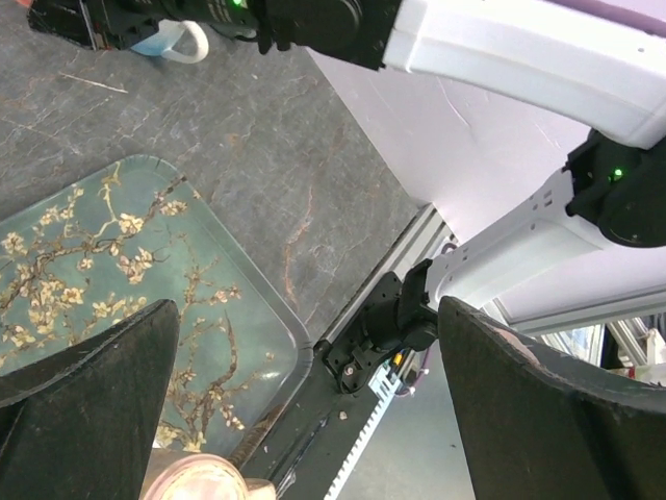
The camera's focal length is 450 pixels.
To slide the handle to the nearest side edge of the photo, which way should it move, right or left? Answer in JSON.
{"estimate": "left"}

Compared with panning right, does panning the camera left carry less or more chance of the blossom-patterned tray at (122, 244) blocking the middle of the view? Answer in JSON.
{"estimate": "more"}

If a left-to-right scan line sweeps across the photo, does it pass the gripper after or before the handle? Answer in JSON.
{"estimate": "after"}

Swinging the camera to the left, is the blossom-patterned tray at (122, 244) lost from view later or earlier than the middle of the current shot? Answer in JSON.
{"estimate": "later"}

